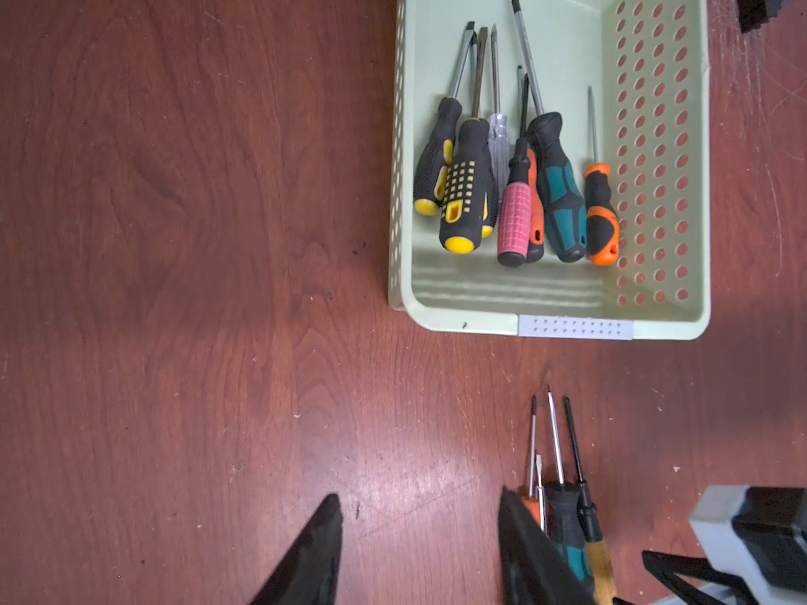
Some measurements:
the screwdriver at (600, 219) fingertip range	26.0 cm
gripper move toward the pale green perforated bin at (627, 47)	right by 17.6 cm, then up by 14.4 cm, then forward by 29.5 cm
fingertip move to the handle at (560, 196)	right by 10.4 cm, then up by 4.1 cm, then forward by 20.7 cm
